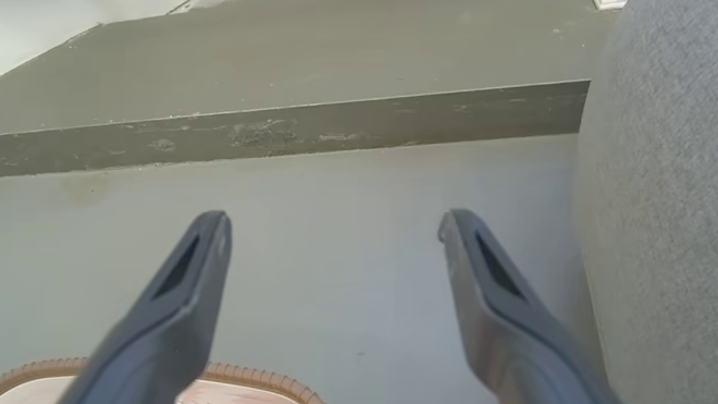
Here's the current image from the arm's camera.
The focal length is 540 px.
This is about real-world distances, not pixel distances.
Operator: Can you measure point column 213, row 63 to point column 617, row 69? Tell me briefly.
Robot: Somewhere around 508 millimeters.
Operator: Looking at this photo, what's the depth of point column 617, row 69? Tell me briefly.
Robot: Looks like 309 millimeters.
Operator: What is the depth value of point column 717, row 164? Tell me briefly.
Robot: Approximately 213 millimeters.
